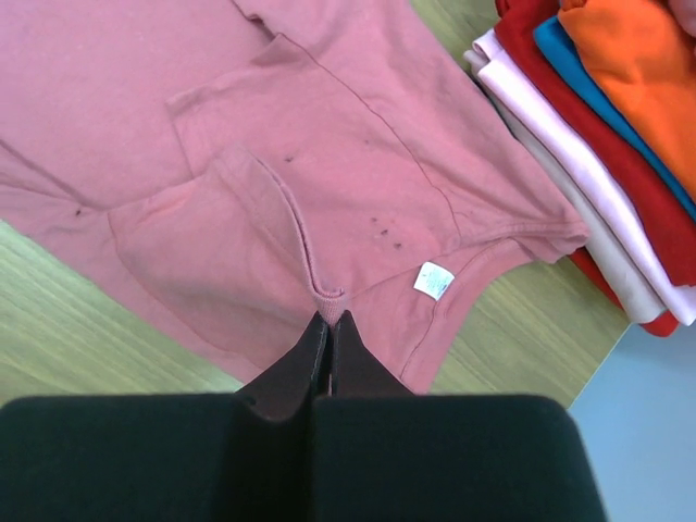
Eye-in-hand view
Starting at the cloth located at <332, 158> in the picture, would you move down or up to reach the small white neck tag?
down

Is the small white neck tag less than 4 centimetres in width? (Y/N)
Y

